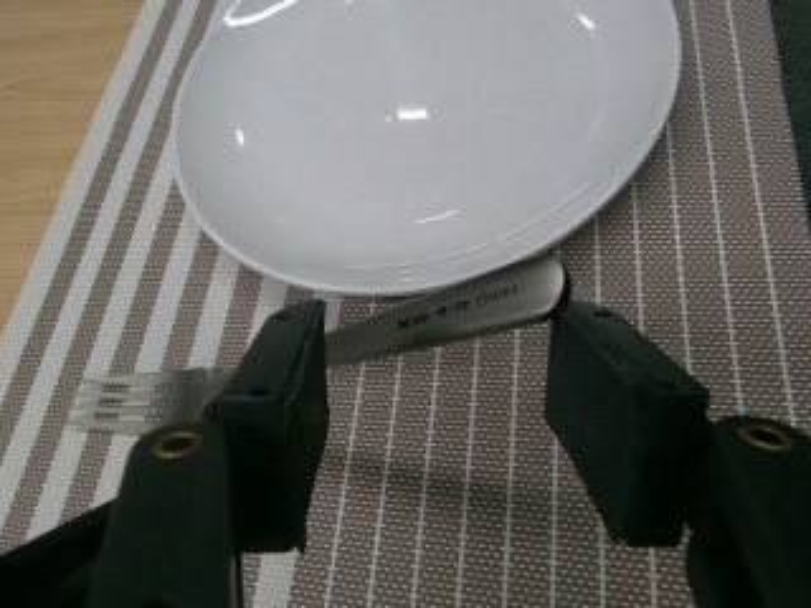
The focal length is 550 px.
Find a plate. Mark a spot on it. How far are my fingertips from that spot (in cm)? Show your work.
Where the fingertips would meet: at (437, 346), depth ≈ 11.2 cm
Plate: at (421, 127), depth ≈ 22.3 cm
Ahead = object depth − fingertip depth = 22.3 − 11.2 = 11.1 cm
Right of the fingertips ≈ 0.3 cm
Down from the fingertips ≈ -8.1 cm
Distance = √(ahead² + right² + down²) = √(11.1² + 0.3² + (-8.1)²) = 13.7 cm
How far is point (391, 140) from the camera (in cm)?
22.4
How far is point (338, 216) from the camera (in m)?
0.213
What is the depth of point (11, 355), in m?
0.226
